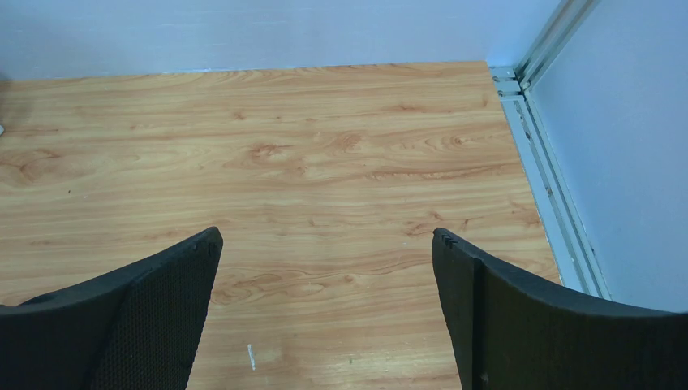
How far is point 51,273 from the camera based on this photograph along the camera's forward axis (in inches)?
15.87

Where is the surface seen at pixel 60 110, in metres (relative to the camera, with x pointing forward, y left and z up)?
(0.497, 0.404, 0.119)

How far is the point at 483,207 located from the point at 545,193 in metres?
0.110

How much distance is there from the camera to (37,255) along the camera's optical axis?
1.349 ft

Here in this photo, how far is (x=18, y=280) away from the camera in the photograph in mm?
398

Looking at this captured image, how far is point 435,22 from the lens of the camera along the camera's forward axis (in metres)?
0.496

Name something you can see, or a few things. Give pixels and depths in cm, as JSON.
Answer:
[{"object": "metal rail", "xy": [543, 162], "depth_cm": 51.9}]

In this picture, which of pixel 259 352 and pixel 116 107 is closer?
pixel 259 352

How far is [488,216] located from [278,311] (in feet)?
0.954

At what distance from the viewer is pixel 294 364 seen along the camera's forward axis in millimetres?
374

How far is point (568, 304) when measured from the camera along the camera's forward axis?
0.070m

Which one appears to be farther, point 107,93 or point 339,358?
point 107,93

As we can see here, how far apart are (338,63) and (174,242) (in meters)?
0.355

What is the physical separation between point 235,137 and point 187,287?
401 mm

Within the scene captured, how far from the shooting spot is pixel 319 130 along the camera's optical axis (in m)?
0.501

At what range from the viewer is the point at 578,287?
1.435ft

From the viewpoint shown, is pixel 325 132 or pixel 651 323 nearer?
pixel 651 323

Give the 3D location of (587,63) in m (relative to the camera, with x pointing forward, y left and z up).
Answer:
(0.475, -0.340, 0.177)
